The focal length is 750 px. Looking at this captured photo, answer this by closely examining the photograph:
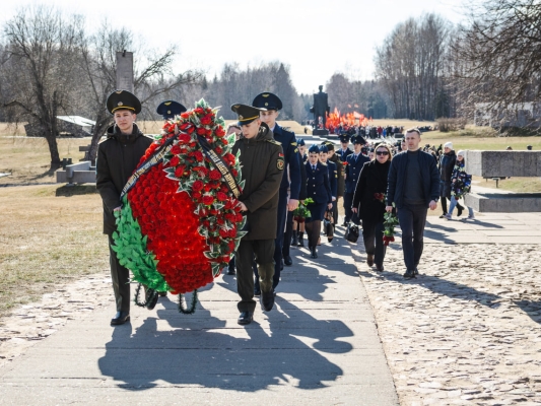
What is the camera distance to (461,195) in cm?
1895

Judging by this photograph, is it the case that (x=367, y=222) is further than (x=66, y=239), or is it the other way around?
(x=66, y=239)

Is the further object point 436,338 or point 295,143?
point 295,143

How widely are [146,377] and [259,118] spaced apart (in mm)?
2964

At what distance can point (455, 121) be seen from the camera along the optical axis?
7880 cm

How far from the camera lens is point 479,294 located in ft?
29.5

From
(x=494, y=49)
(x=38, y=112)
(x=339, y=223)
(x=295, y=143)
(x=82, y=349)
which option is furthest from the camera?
(x=38, y=112)

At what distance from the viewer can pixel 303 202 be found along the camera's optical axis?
471 inches

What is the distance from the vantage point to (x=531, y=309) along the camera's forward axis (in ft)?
26.9

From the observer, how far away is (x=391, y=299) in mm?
8567

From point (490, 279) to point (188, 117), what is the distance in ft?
17.0

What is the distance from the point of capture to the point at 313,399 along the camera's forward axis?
4964mm

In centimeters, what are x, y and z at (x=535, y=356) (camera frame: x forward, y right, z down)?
(616, 216, 125)

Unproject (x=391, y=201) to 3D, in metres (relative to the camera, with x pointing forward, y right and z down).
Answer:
(10.06, 1.61, -0.02)

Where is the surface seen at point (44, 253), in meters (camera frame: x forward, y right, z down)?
(12.39, -3.73, 0.83)

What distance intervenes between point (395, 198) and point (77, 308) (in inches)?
171

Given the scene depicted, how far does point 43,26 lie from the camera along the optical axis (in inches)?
2039

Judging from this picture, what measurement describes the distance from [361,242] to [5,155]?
2262 inches

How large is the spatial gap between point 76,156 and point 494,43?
42555mm

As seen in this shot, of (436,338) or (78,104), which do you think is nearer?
(436,338)

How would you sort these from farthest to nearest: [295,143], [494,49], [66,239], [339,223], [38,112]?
[38,112], [494,49], [339,223], [66,239], [295,143]

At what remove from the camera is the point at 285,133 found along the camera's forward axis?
9361 millimetres

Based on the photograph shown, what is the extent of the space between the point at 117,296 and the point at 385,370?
285cm
